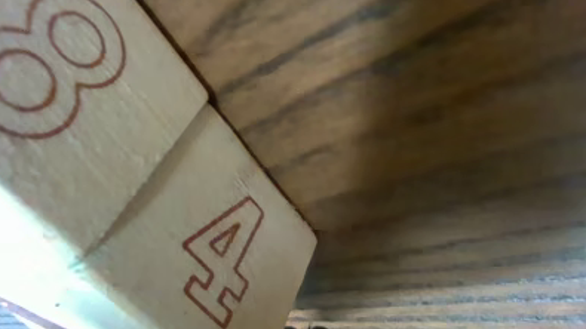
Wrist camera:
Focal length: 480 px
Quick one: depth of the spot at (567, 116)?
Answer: approximately 5.2cm
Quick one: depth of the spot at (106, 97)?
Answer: approximately 5.5cm
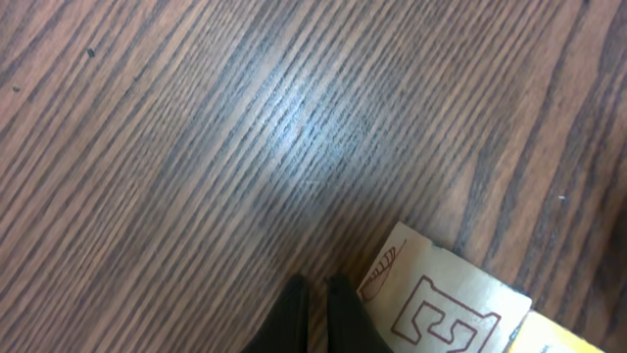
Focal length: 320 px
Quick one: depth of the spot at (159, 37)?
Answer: approximately 11.4cm
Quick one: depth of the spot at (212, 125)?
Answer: approximately 11.1cm
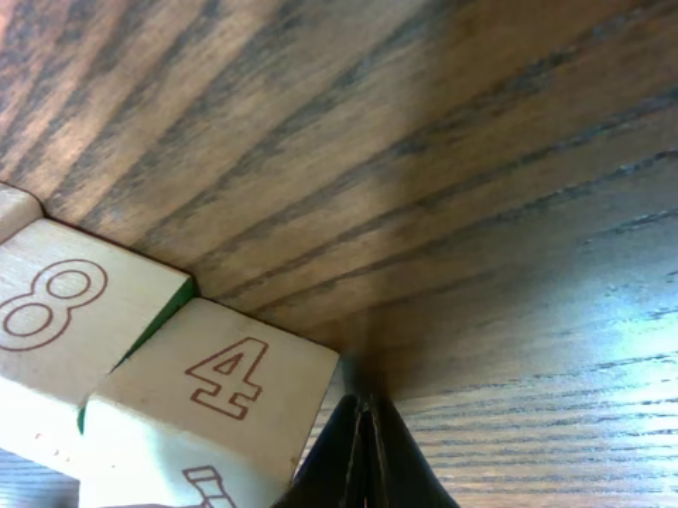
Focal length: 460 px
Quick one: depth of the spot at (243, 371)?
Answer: approximately 7.7cm
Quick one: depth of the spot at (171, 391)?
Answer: approximately 7.2cm
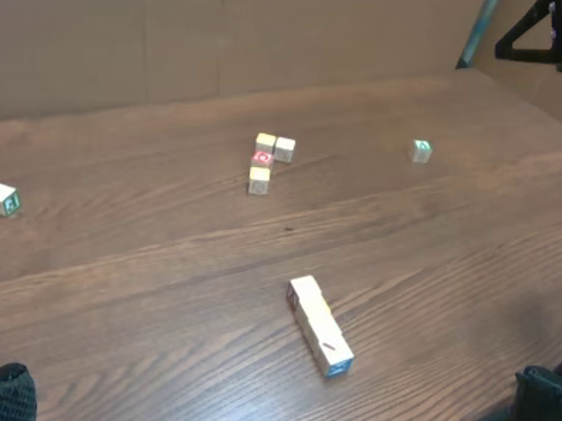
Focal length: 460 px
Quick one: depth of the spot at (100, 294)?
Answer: approximately 54.6cm
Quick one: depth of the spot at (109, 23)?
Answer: approximately 77.2cm
